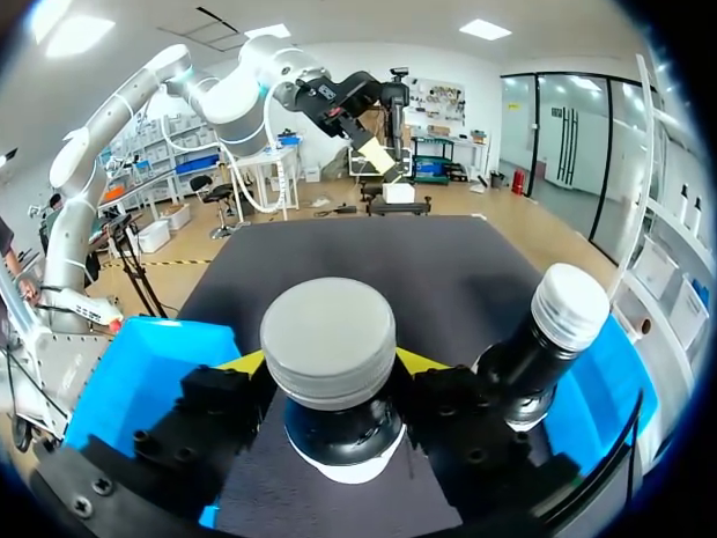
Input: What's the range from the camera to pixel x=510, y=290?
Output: roughly 0.37 meters
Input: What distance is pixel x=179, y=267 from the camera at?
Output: roughly 1.73 meters
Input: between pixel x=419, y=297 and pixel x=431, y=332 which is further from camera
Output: pixel x=419, y=297
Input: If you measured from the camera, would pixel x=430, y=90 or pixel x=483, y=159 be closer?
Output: pixel x=430, y=90
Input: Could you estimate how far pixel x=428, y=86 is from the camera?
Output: roughly 3.24 meters
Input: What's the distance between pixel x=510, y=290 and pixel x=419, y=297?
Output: roughly 0.18 meters
